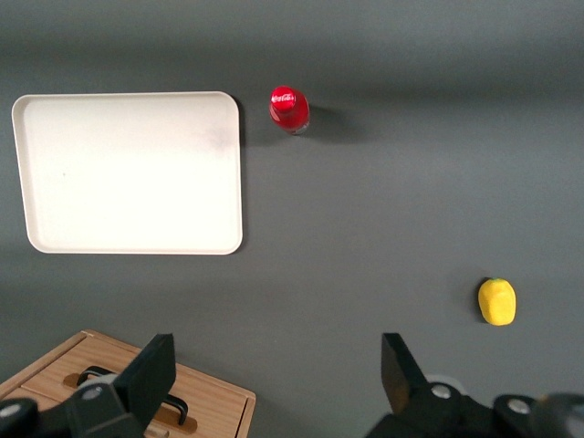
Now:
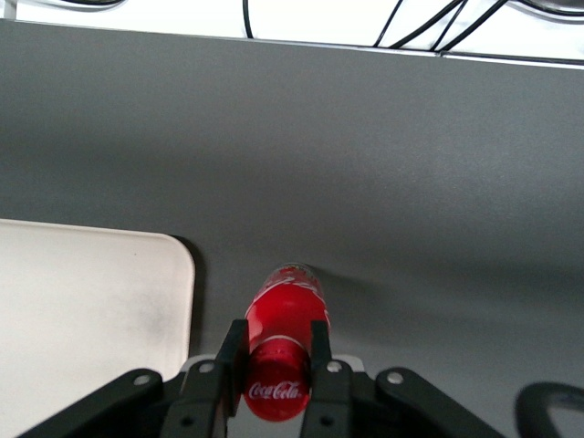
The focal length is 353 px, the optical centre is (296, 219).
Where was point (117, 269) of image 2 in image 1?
[194, 117]
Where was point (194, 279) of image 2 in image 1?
[239, 118]
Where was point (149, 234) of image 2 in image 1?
[210, 93]
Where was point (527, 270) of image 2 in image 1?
[425, 93]
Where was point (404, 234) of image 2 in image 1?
[354, 79]
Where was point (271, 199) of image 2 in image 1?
[277, 66]
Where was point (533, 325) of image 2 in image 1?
[430, 124]
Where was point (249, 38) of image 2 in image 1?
out of view
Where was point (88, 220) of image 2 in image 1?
[174, 90]
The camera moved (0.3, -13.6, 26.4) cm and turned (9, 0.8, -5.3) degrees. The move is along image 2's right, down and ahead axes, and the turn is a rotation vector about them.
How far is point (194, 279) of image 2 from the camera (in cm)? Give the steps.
In image 1: (239, 118)
Lens distortion: small
Without the rotation = (239, 118) rotated by (-9, -0.8, 5.3) degrees = (243, 171)
Shift in y = 171 - 279 = -108 px
Pixels from centre = 171 - 219 = -48 px
Depth = (focal length · move down - pixels from centre · move ahead) / shift = (353 · (-13.6) - (-48) · 26.4) / (-108) = (-4800.8 - (-1267.2)) / (-108) = -3533.6 / (-108) = 32.7 cm
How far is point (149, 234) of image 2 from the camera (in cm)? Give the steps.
In image 1: (210, 93)
Lens distortion: small
Without the rotation = (210, 93) rotated by (-9, -0.8, 5.3) degrees = (218, 145)
Shift in y = 145 - 234 = -89 px
Pixels from centre = 145 - 219 = -74 px
Depth = (focal length · move down - pixels from centre · move ahead) / shift = (353 · (-13.6) - (-74) · 26.4) / (-89) = (-4800.8 - (-1953.6)) / (-89) = -2847.2 / (-89) = 32.0 cm
